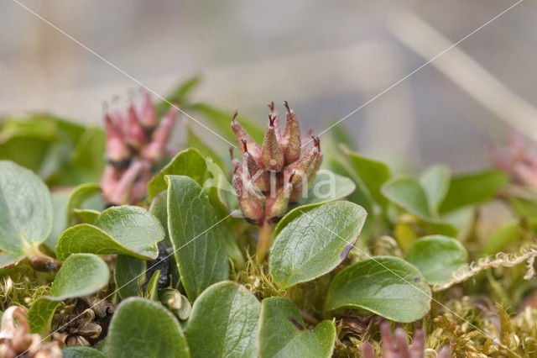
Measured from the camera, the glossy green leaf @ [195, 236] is 9.0cm away.
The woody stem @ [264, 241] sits 9.6cm from the camera.
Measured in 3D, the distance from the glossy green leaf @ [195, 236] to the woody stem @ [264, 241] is 0.9cm.
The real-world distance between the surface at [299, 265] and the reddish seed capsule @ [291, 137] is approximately 1.4cm.
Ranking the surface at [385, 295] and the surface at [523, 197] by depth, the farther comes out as the surface at [523, 197].
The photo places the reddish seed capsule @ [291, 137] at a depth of 9.2cm.
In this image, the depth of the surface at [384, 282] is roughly 9.2cm.
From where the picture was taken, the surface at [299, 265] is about 9.0cm away.
